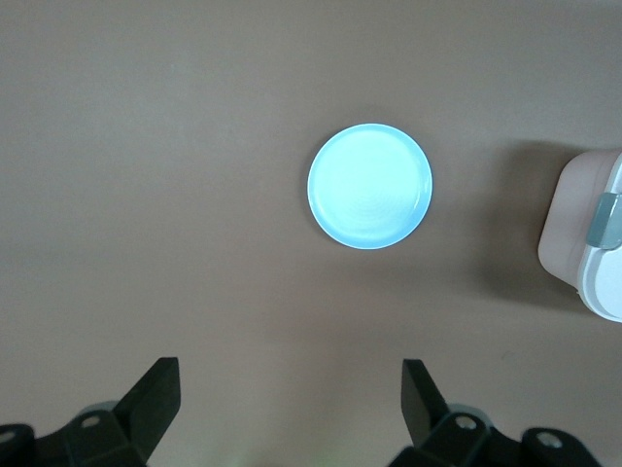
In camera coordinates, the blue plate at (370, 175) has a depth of 56.9cm.
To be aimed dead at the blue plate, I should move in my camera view up.
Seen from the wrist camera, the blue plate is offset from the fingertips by 9.5cm to the right.
